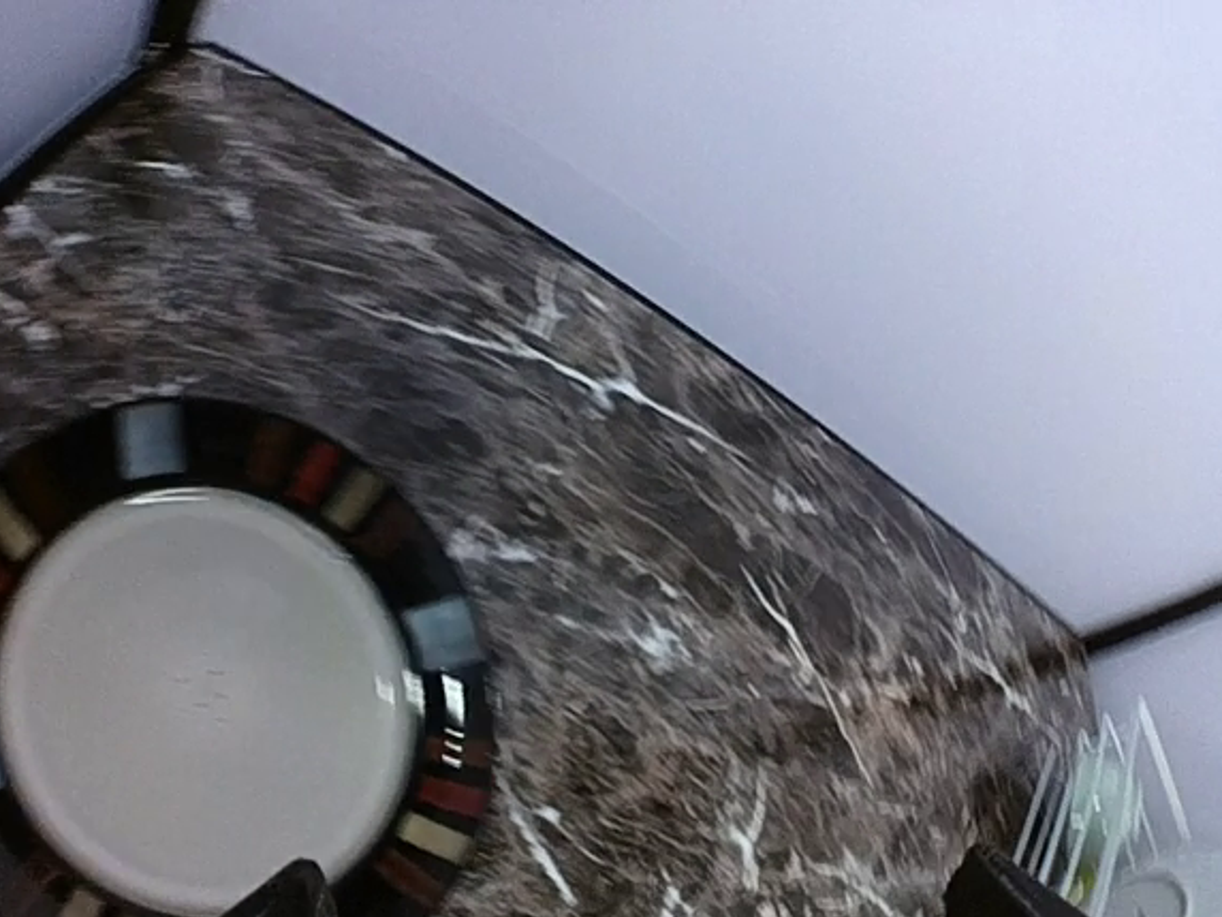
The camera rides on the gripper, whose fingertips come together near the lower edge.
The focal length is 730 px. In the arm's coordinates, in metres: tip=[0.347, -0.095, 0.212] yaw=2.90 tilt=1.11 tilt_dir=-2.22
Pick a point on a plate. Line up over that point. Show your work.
Plate: pixel (225, 663)
Going straight down, the gripper lands at: (306, 890)
Gap right in the image ≈ -0.043 m
Gap up in the image ≈ 0.077 m
Image right, in the arm's axes = (cos(yaw), sin(yaw)) = (cos(2.90), sin(2.90)) = (-0.971, 0.239)
Image up, in the arm's axes = (-sin(yaw), cos(yaw)) = (-0.239, -0.971)
Move = gap right × image right + gap up × image up = -0.043 × (-0.971, 0.239) + 0.077 × (-0.239, -0.971) = (0.023, -0.085) m
New position = tip + move = (0.347, -0.095) + (0.023, -0.085) = (0.370, -0.180) m
Length of the move = √(0.023² + (-0.085)²) = 0.088 m
Lined up to begin with (within 0.02 m)? 0.088 ≥ 0.02, so no
